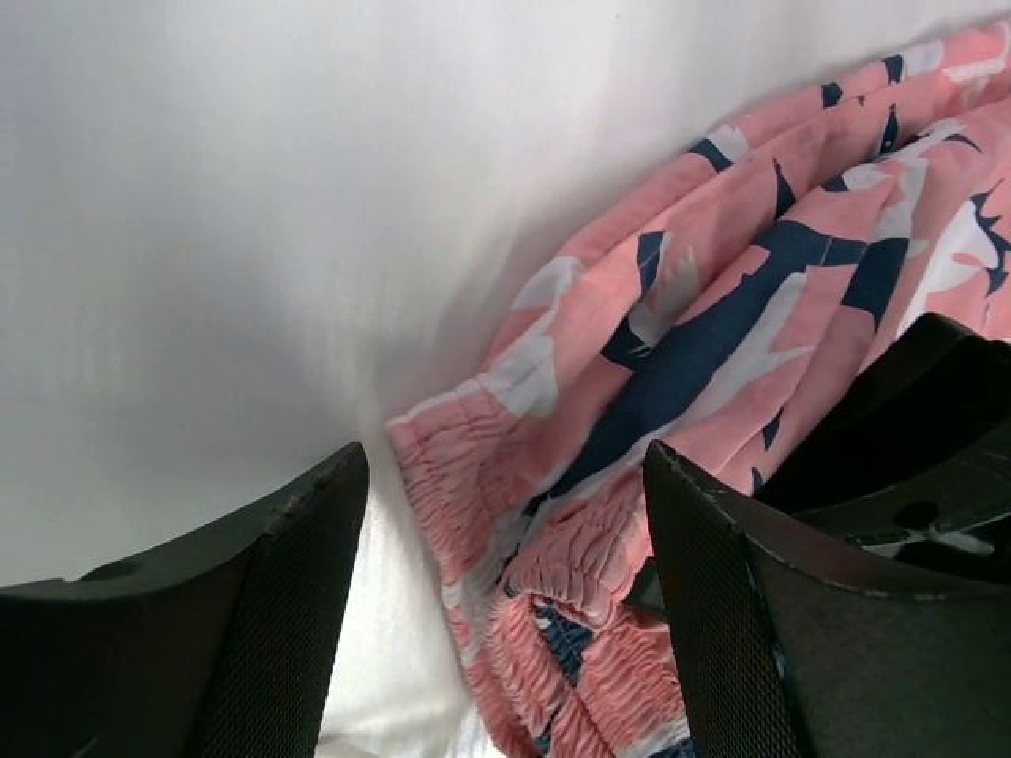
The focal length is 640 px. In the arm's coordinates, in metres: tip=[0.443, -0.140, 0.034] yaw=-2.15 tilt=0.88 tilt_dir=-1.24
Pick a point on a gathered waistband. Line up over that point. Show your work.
Gathered waistband: pixel (553, 586)
Going straight down, the gripper lands at: (481, 451)
Gap right in the picture ≈ 0.010 m
Gap up in the picture ≈ -0.034 m
Picture right, in the arm's axes = (cos(yaw), sin(yaw)) = (cos(-2.15), sin(-2.15)) = (-0.547, -0.837)
Picture up, in the arm's axes = (-sin(yaw), cos(yaw)) = (0.837, -0.547)
Move = gap right × picture right + gap up × picture up = 0.010 × (-0.547, -0.837) + (-0.034) × (0.837, -0.547) = (-0.034, 0.010) m
Goal = tip + move = (0.443, -0.140) + (-0.034, 0.010) = (0.409, -0.130) m
Distance to move = √((-0.034)² + 0.010²) = 0.035 m
Lined up before the move (within 0.02 m)? 0.035 ≥ 0.02, so no
